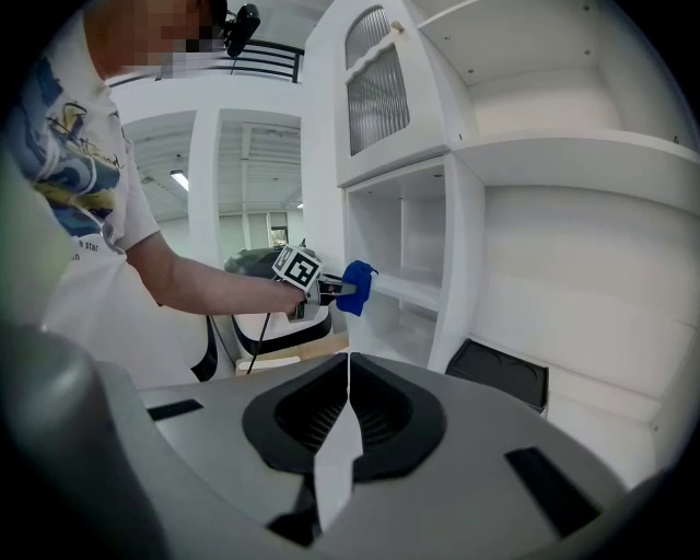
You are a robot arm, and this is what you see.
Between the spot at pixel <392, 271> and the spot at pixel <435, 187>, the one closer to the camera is the spot at pixel <435, 187>.
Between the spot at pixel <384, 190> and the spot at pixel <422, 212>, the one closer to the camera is the spot at pixel <384, 190>.
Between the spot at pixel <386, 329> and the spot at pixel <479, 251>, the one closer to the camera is the spot at pixel <479, 251>.
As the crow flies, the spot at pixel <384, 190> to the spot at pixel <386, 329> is 46.9 centimeters.
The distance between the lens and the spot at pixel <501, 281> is 33.8 centimeters.
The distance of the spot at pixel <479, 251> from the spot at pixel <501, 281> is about 11.3 centimeters.
